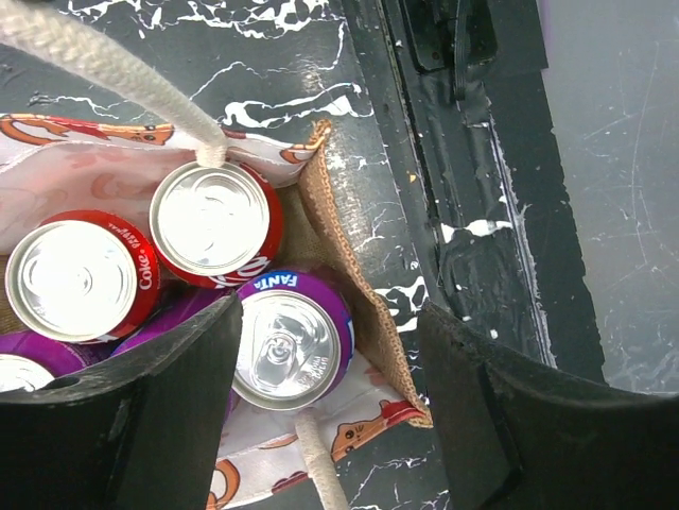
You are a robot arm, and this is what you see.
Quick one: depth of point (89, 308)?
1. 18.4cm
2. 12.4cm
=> 1.
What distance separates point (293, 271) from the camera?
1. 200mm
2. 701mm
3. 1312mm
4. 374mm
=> 1.
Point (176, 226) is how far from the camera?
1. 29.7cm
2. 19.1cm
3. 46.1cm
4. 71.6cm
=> 2.
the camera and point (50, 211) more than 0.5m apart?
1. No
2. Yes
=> 1.
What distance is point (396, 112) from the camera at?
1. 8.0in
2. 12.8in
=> 2.
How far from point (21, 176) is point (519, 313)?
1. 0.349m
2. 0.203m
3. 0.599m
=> 1.
